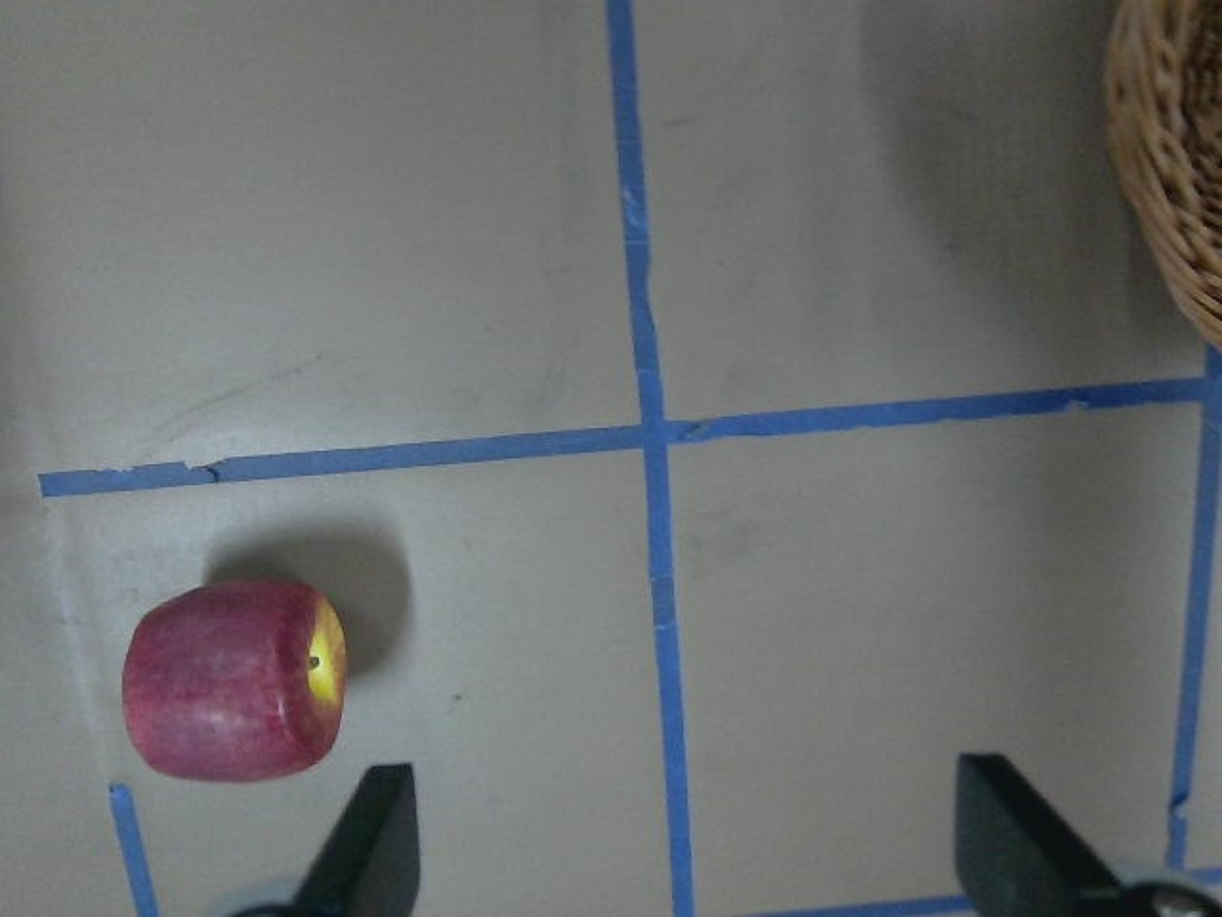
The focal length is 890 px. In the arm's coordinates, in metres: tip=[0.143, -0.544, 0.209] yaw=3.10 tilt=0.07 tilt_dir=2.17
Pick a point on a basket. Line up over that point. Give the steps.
Basket: at (1165, 46)
Going straight down, the gripper lands at: (624, 514)
Gap right in the image ~ 0.167 m
Gap up in the image ~ 0.159 m
Image right, in the arm's axes = (cos(yaw), sin(yaw)) = (cos(3.10), sin(3.10)) = (-0.999, 0.042)
Image up, in the arm's axes = (-sin(yaw), cos(yaw)) = (-0.042, -0.999)
Move = gap right * image right + gap up * image up = 0.167 * (-0.999, 0.042) + 0.159 * (-0.042, -0.999) = (-0.174, -0.152) m
Target = tip + move = (0.143, -0.544) + (-0.174, -0.152) = (-0.031, -0.696) m
Distance to move = sqrt((-0.174)**2 + (-0.152)**2) = 0.231 m
Already lined up (within 0.02 m)? 0.231 >= 0.02, so no
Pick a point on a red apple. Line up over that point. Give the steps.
Red apple: at (235, 669)
Going straight down, the gripper lands at: (624, 514)
Gap right in the image ~ -0.142 m
Gap up in the image ~ -0.039 m
Image right, in the arm's axes = (cos(yaw), sin(yaw)) = (cos(3.10), sin(3.10)) = (-0.999, 0.042)
Image up, in the arm's axes = (-sin(yaw), cos(yaw)) = (-0.042, -0.999)
Move = gap right * image right + gap up * image up = -0.142 * (-0.999, 0.042) + (-0.039) * (-0.042, -0.999) = (0.143, 0.033) m
Target = tip + move = (0.143, -0.544) + (0.143, 0.033) = (0.286, -0.511) m
Distance to move = sqrt(0.143**2 + 0.033**2) = 0.147 m
Already lined up (within 0.02 m)? 0.147 >= 0.02, so no
